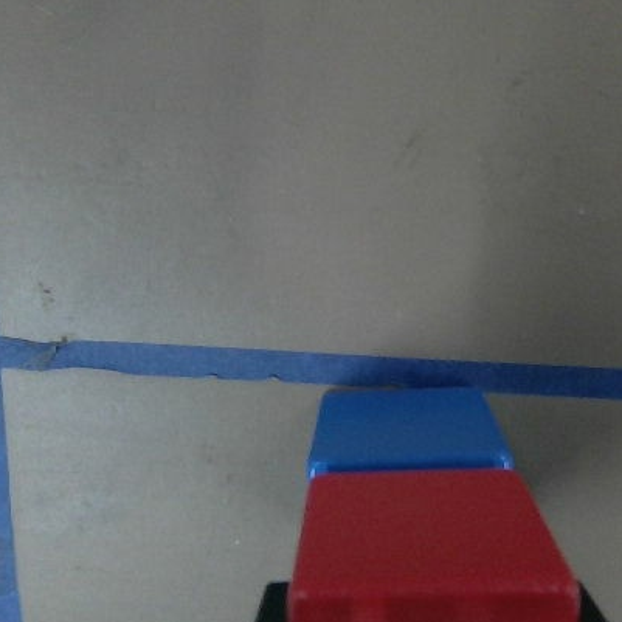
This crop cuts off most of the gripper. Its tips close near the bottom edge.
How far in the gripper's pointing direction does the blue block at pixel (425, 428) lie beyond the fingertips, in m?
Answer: About 0.031m.
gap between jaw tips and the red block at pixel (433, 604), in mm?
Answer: It measures 40mm.
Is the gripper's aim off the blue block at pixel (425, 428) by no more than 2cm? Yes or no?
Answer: no
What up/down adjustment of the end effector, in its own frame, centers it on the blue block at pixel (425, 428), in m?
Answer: It's 0.037m up in the gripper's frame.
